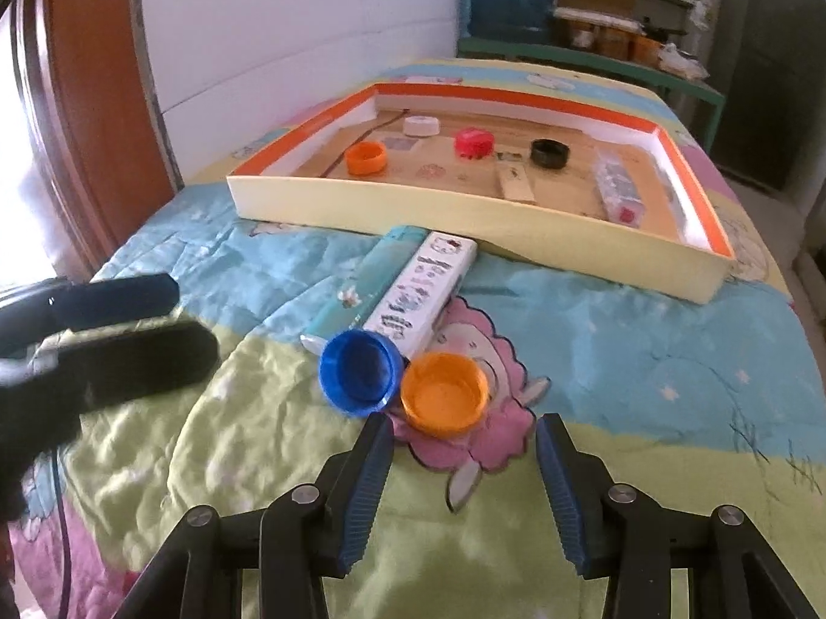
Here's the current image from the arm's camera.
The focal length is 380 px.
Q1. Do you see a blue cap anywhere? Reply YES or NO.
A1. YES

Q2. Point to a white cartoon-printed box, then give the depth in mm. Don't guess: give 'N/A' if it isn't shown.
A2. (423, 287), 160mm

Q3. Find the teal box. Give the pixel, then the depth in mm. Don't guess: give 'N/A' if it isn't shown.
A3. (370, 279), 163mm

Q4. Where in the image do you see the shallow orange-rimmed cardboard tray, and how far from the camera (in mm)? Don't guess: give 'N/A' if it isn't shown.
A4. (474, 212), 174mm

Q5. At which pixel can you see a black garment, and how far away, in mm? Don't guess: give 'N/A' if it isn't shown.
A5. N/A

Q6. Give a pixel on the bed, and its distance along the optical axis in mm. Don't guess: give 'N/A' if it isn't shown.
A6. N/A

